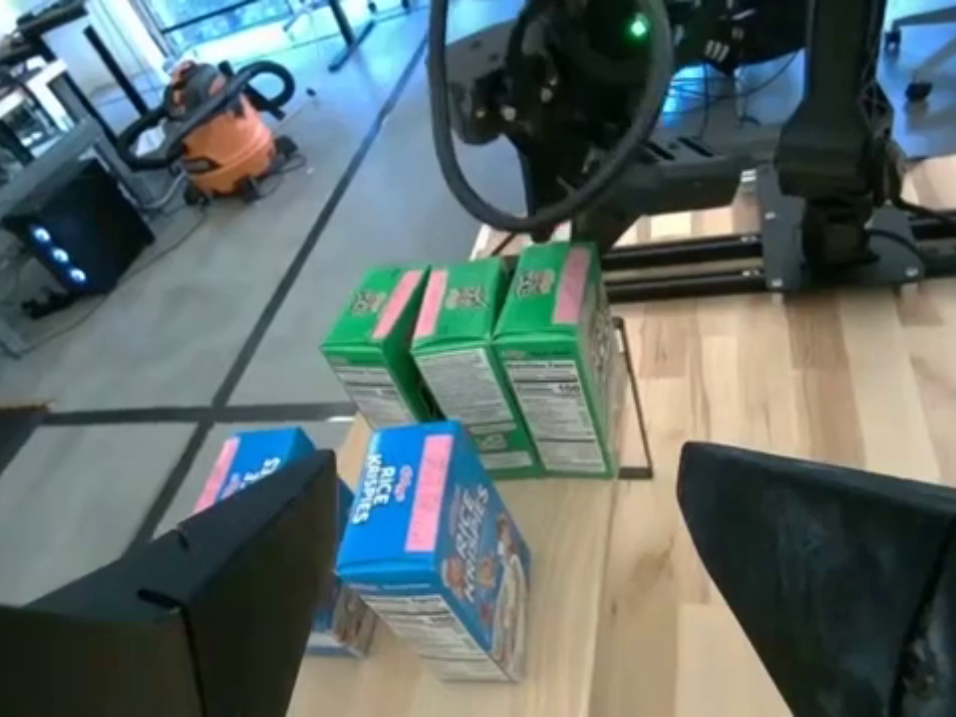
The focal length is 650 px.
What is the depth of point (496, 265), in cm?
35.8
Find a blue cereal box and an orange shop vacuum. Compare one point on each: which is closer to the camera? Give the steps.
Blue cereal box: at (255, 451), depth ≈ 31.5 cm
Orange shop vacuum: at (226, 148), depth ≈ 310.8 cm
Compare the depths: 31.5 < 310.8
Closer: blue cereal box
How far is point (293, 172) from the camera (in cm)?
334.3
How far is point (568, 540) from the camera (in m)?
0.36
